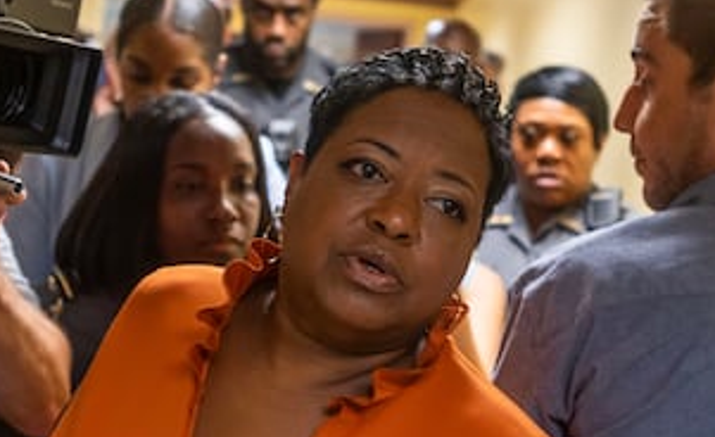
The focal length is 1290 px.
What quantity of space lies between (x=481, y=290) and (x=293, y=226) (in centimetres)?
85

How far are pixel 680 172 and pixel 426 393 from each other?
1.49ft

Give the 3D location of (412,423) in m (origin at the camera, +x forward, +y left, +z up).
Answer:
(1.05, -0.04, -0.17)

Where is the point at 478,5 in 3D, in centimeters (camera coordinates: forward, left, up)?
(853, -79, 139)

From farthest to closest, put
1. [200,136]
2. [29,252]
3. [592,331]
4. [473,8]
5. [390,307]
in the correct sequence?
[473,8] > [29,252] > [200,136] > [592,331] > [390,307]

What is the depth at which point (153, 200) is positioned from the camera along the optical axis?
1.80 metres

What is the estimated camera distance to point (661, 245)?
129 centimetres

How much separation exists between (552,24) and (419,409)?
4.76 m

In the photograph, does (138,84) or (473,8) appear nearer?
(138,84)

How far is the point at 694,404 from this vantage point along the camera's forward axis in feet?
4.10

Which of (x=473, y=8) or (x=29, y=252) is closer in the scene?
(x=29, y=252)

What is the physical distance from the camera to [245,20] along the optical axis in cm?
320

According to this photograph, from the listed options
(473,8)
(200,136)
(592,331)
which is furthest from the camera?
(473,8)

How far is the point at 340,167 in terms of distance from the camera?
113cm

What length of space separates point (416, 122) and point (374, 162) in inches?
2.0

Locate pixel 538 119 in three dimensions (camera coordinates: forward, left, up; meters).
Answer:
(2.87, -0.40, 0.22)

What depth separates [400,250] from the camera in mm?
1081

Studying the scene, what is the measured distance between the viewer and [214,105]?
1880mm

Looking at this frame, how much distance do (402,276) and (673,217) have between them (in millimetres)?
371

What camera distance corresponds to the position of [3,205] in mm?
1364

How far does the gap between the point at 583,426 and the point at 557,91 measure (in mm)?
1719

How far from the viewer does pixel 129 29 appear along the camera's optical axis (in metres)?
2.50
